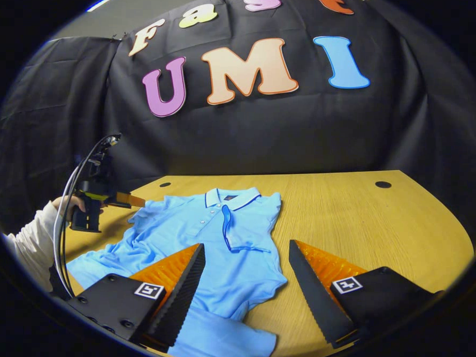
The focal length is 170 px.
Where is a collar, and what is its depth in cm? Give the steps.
Pixel: (215, 196)
Edge pixels: (205, 199), (255, 198)
Size in pixels = sqrt((255 - 205)^2 + (199 - 198)^2) = 50 px
Physical size ≈ 14.8 cm
Distance from the camera = focal length * physical size / size in pixels = 170 * 14.8 / 50 = 50.3 cm
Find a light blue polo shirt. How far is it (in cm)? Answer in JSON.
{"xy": [225, 219], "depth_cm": 36.3}
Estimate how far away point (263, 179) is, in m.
0.63
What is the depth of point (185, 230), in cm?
35.2
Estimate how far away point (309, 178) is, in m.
0.59
